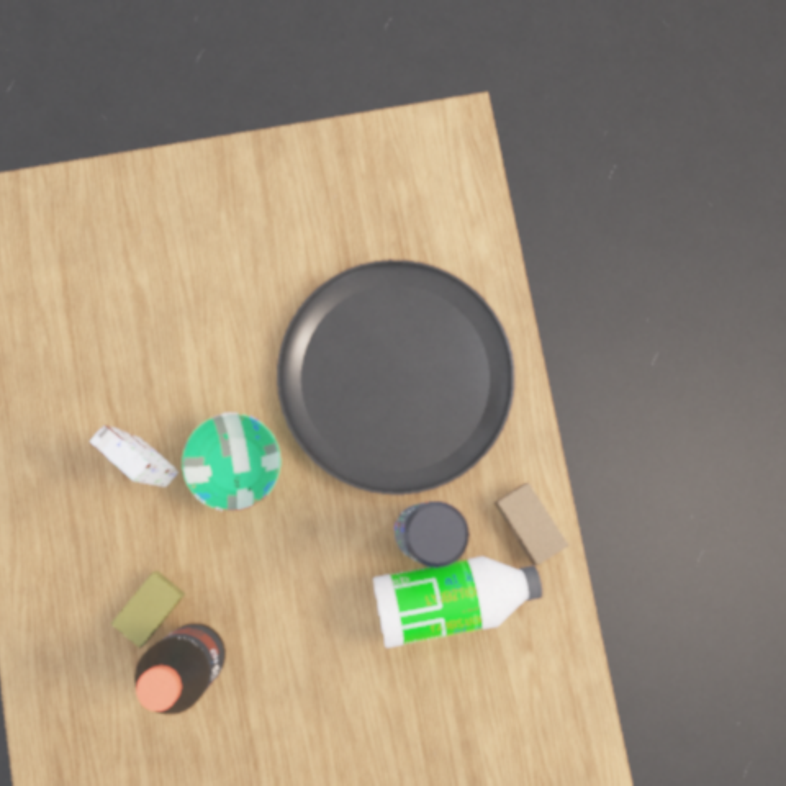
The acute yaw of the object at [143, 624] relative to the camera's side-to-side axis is 52 deg.
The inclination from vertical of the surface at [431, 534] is 90 deg.
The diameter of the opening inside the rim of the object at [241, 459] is 8.7 centimetres.
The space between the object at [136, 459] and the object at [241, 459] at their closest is 1.0 centimetres.
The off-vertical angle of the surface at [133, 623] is 90 deg.
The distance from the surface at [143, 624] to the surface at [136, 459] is 18.2 centimetres.
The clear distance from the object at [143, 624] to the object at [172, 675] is 1.3 centimetres.
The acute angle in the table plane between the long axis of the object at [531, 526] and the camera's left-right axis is 58 deg.
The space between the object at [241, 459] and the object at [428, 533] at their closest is 11.6 centimetres.
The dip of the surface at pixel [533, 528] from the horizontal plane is 0 deg.
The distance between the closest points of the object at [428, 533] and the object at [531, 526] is 4.6 centimetres.
